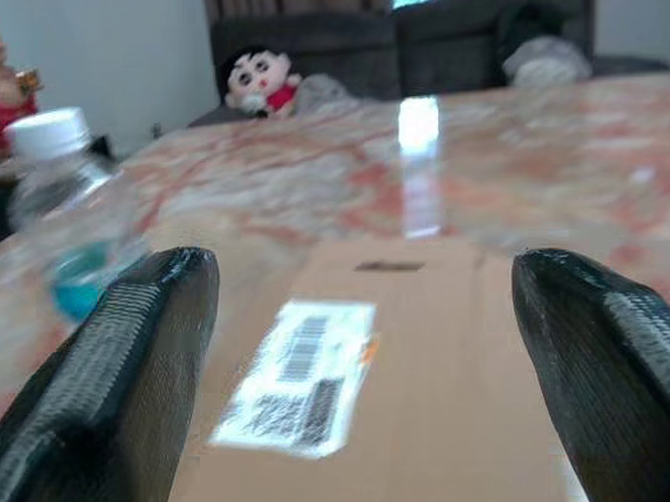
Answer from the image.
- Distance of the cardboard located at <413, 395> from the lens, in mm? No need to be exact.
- approximately 220 millimeters
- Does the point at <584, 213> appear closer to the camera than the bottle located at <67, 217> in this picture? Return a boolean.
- false
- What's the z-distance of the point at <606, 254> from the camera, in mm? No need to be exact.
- approximately 329 millimeters
